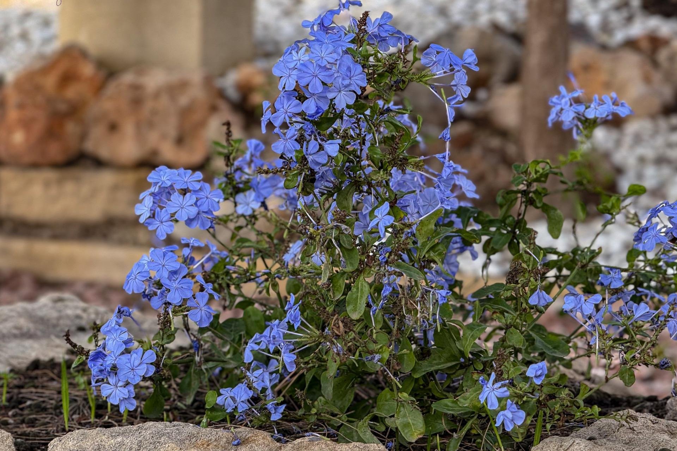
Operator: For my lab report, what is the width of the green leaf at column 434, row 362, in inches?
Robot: 0.8 inches
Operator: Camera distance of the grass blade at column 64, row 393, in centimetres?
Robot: 113.5 centimetres
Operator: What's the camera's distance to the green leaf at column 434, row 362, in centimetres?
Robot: 103.7 centimetres
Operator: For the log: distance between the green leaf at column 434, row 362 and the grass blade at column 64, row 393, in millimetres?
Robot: 405 millimetres
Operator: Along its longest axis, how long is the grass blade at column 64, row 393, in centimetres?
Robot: 7.7 centimetres
